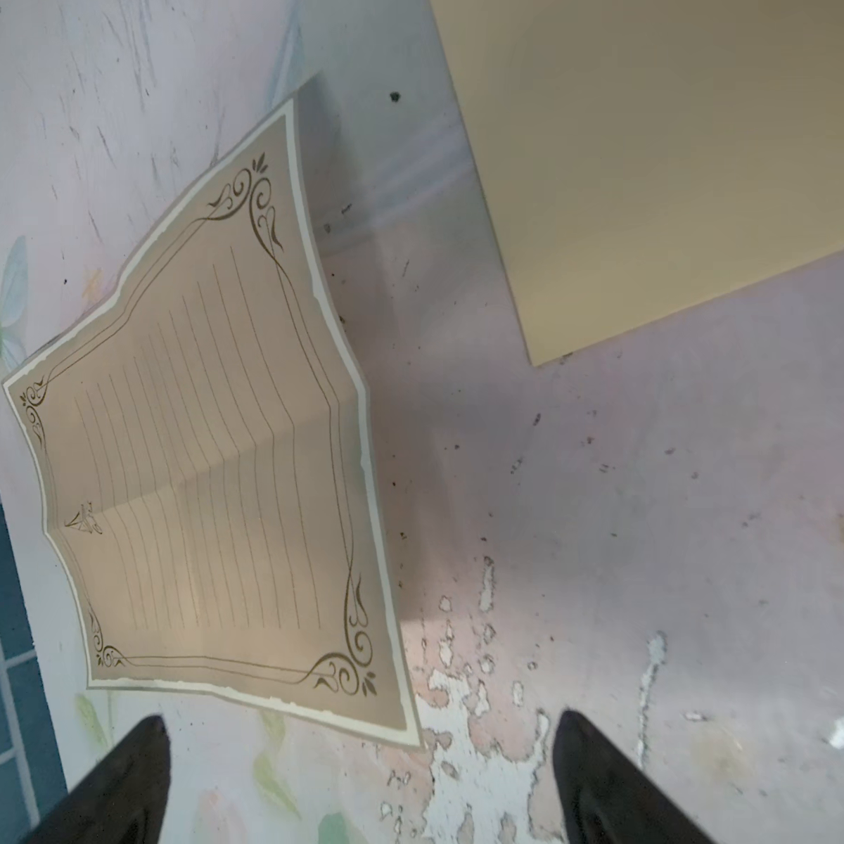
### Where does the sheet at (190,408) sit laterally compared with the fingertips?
left by 7.4 centimetres

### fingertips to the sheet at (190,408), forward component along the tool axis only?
14.3 centimetres

